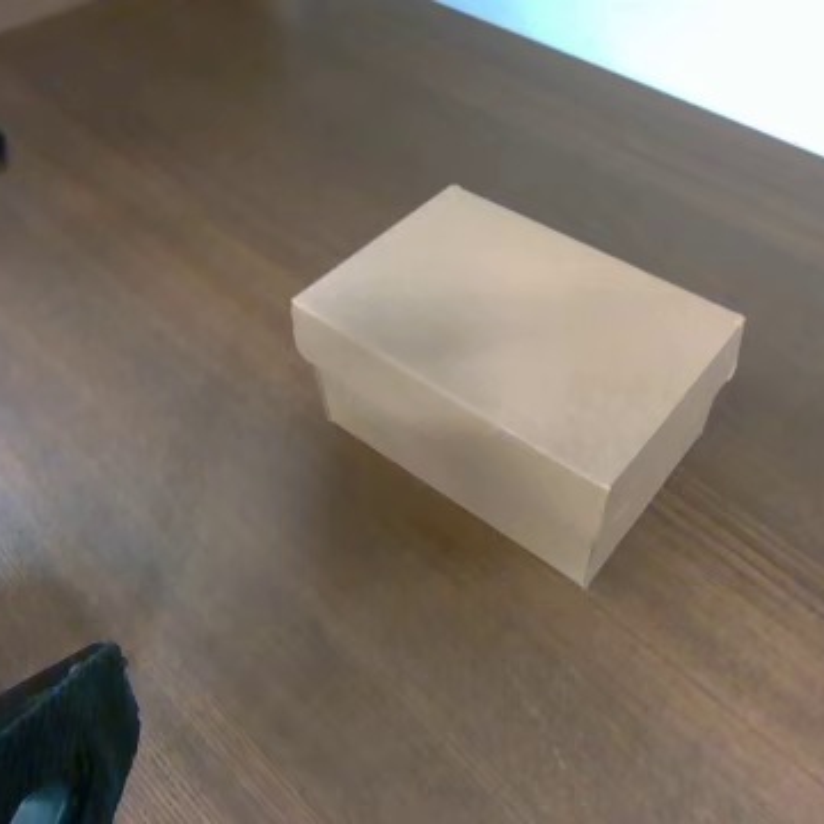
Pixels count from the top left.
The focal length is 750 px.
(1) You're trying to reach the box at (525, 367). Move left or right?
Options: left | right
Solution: right
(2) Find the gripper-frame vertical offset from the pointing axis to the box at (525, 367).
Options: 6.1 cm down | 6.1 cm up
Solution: 6.1 cm down
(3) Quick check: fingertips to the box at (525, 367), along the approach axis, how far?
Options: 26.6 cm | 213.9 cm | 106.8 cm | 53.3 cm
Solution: 26.6 cm
